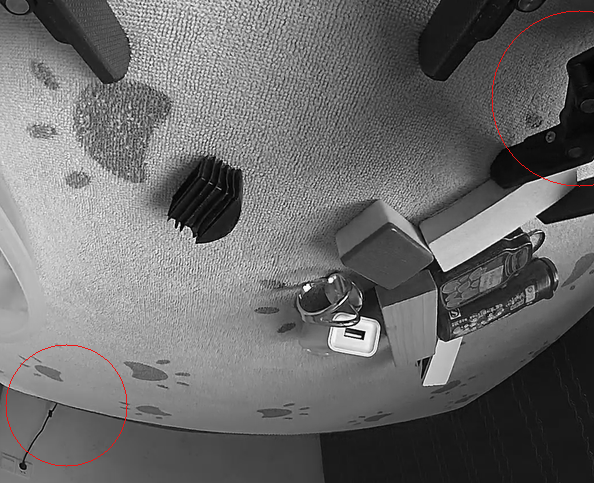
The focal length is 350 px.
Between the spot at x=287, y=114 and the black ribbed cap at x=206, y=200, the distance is 1.7 inches.
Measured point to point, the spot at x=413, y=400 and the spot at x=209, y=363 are 11.5 inches apart.
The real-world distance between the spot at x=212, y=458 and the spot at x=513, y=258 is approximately 62.3 inches.
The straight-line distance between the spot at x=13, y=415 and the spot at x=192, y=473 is 34.2 inches.
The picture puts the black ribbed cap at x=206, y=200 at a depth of 4.8 inches.
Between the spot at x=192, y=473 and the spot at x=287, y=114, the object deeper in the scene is the spot at x=192, y=473.
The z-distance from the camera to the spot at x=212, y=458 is 52.4 inches.
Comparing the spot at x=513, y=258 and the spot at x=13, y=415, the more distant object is the spot at x=13, y=415.
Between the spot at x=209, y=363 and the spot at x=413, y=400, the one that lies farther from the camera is the spot at x=413, y=400.
